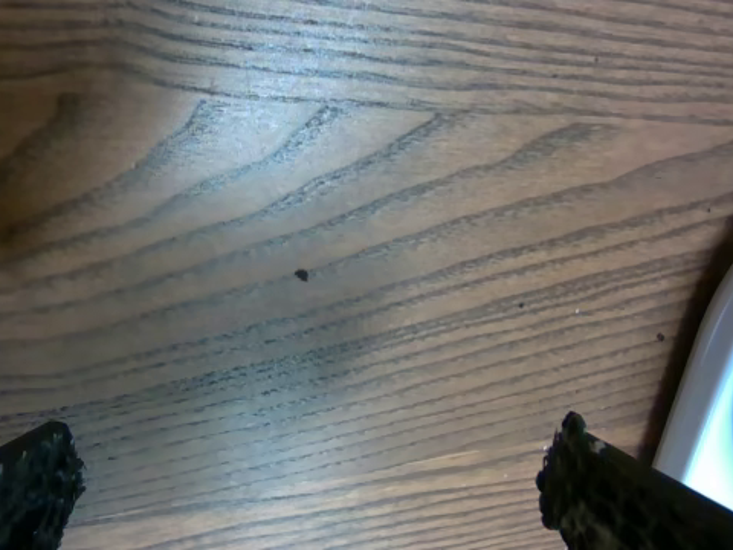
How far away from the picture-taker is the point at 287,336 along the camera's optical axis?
145mm

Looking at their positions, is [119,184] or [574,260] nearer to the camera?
[119,184]

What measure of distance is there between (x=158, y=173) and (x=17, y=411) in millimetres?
73

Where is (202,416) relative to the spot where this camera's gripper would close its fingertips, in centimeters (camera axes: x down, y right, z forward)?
(0.8, -3.9, 4.8)

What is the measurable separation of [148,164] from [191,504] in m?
0.105

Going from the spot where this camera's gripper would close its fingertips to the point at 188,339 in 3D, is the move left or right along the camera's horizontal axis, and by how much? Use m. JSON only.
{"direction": "left", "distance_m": 0.040}

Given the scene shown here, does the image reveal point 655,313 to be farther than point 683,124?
Yes

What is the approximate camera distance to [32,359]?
0.120 meters

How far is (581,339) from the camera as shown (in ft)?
0.628

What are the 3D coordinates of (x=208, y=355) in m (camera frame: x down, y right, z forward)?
(0.023, -0.045, 0.138)

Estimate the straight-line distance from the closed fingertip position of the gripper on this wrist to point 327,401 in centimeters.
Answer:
6.3

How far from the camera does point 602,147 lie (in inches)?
6.57

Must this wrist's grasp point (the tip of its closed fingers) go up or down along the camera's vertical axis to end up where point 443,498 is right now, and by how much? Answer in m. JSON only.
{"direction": "down", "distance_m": 0.051}

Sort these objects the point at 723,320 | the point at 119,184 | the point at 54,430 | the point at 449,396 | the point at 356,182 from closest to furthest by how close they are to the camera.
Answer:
1. the point at 54,430
2. the point at 119,184
3. the point at 356,182
4. the point at 449,396
5. the point at 723,320

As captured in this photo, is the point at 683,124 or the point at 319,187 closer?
the point at 319,187

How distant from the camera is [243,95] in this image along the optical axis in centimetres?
12.0

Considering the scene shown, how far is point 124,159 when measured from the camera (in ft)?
0.375

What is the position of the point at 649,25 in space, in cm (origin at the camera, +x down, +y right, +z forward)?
(-7.7, 8.6, 15.9)

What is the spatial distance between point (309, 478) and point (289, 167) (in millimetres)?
103

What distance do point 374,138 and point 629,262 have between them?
4.37 inches

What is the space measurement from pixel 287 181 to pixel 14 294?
0.074 m

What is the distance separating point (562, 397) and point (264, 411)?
0.117 meters

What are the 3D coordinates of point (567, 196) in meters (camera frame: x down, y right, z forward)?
(-0.026, 0.065, 0.168)

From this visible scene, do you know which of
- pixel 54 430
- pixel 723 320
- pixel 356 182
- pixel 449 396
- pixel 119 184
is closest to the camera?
pixel 54 430

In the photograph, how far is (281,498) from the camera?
0.163 m

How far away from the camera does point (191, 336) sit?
13.4 centimetres

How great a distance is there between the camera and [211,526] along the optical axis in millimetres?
156
